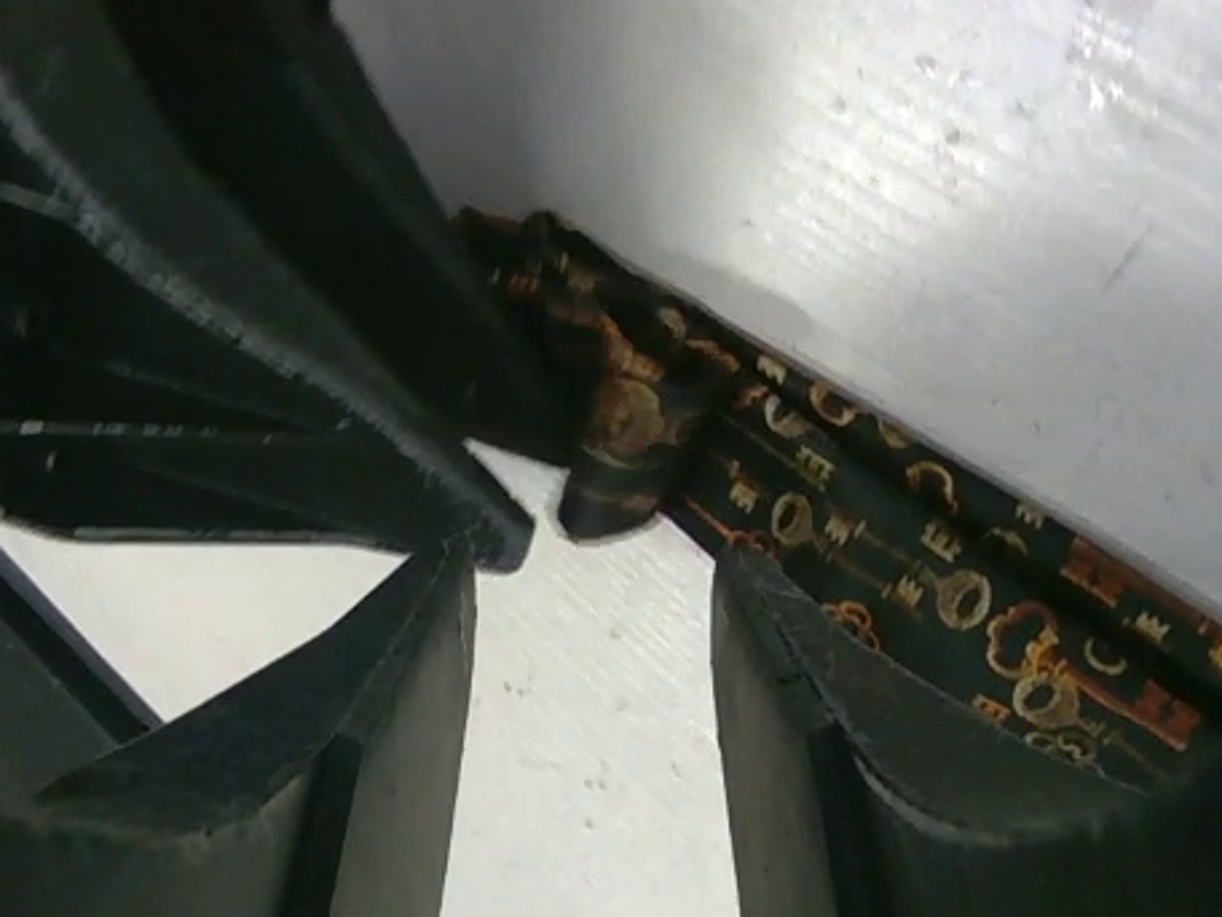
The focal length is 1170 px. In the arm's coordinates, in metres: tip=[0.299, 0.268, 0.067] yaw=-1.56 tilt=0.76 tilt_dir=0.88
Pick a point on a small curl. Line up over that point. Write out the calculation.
Small curl: pixel (625, 438)
Spot straight below the gripper: (769, 438)
Error right in the image ~ -0.021 m
Error up in the image ~ -0.002 m
Image right, in the arm's axes = (cos(yaw), sin(yaw)) = (cos(-1.56), sin(-1.56)) = (0.011, -1.000)
Image up, in the arm's axes = (-sin(yaw), cos(yaw)) = (1.000, 0.011)
Move = error right * image right + error up * image up = -0.021 * (0.011, -1.000) + (-0.002) * (1.000, 0.011) = (-0.002, 0.021) m
Goal = tip + move = (0.299, 0.268) + (-0.002, 0.021) = (0.297, 0.289) m
Length of the move = sqrt((-0.002)**2 + 0.021**2) = 0.021 m
Lined up to begin with (within 0.02 m)? 0.021 >= 0.02, so no
